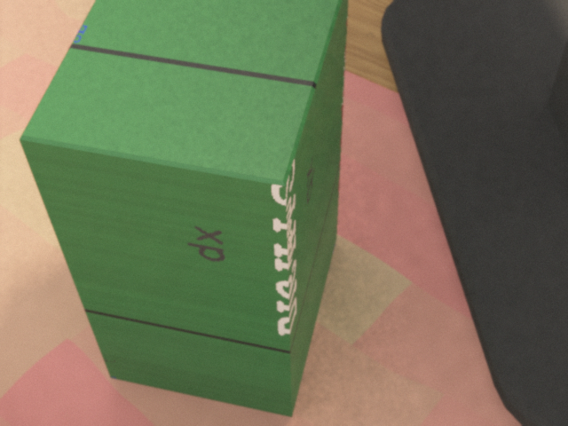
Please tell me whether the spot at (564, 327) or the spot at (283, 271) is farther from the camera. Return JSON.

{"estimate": "spot at (564, 327)"}

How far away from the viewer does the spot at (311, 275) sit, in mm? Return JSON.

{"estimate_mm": 277}

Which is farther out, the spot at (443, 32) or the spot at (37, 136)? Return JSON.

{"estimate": "spot at (443, 32)"}

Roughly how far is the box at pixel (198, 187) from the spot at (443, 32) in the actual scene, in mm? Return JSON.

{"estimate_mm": 217}

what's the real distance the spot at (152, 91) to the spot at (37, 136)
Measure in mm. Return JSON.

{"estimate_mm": 29}

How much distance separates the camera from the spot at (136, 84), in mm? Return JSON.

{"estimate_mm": 217}

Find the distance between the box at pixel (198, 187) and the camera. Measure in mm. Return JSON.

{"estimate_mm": 206}

